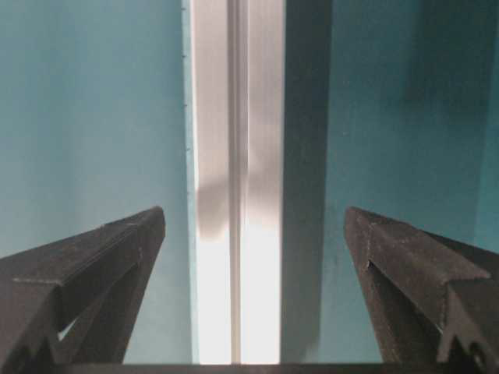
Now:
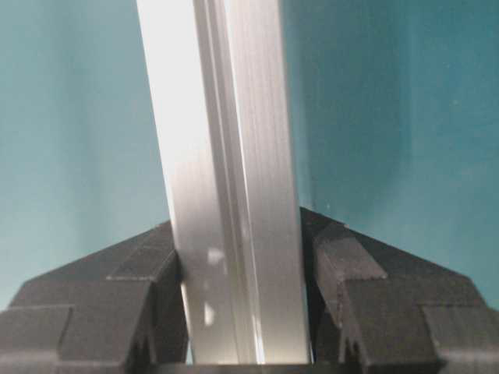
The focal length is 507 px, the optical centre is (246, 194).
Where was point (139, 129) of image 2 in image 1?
[131, 154]
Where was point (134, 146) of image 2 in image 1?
[123, 174]
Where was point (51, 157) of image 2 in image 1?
[15, 180]
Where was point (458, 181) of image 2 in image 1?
out of view
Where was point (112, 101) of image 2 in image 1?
[100, 116]
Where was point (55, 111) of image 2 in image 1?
[25, 123]
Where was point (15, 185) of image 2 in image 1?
out of view
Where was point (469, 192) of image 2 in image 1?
out of view
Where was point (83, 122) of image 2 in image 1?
[60, 139]
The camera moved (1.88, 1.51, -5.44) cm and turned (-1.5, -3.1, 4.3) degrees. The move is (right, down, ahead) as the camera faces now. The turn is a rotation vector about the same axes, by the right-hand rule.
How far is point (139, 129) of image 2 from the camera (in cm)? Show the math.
Match in image 1: (131, 154)
Lens distortion: small
With the camera's turn undone = (131, 154) rotated by (1.5, 3.1, -4.3) degrees = (156, 149)
Parallax in y = 149 - 129 = 20 px
Pixels from centre = 149 - 194 = -45 px
Depth = (focal length × move down - pixels from centre × move ahead) / parallax = (507 × 1.51 - (-45) × (-5.44)) / 20 = (765.57 - 244.8) / 20 = 520.77 / 20 = 26.0 cm
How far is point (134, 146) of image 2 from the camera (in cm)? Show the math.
Match in image 1: (123, 174)
Lens distortion: small
With the camera's turn undone = (123, 174) rotated by (1.5, 3.1, -4.3) degrees = (150, 169)
Parallax in y = 169 - 146 = 23 px
Pixels from centre = 169 - 194 = -25 px
Depth = (focal length × move down - pixels from centre × move ahead) / parallax = (507 × 1.51 - (-25) × (-5.44)) / 23 = (765.57 - 136) / 23 = 629.57 / 23 = 27.4 cm
